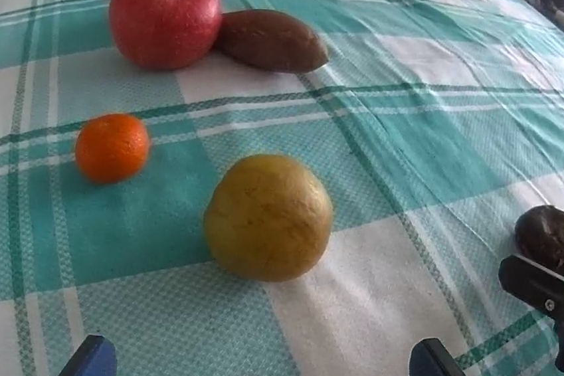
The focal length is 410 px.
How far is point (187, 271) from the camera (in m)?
0.162
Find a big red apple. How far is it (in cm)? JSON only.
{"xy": [163, 7], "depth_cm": 19.2}
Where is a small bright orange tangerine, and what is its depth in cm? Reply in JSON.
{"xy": [111, 148], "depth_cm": 16.5}
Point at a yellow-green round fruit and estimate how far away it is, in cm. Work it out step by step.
Pixel: (266, 220)
Edge pixels: (255, 279), (282, 155)
Apparent span = sqrt((282 - 255)**2 + (279 - 155)**2) = 127 px
Actual span ~ 4.4 cm
Depth = focal length * actual span / apparent span = 410 * 4.4 / 127 = 14.2 cm
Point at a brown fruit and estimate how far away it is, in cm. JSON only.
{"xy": [270, 40], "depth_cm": 22.7}
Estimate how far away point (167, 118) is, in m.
0.212
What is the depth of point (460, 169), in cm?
23.0
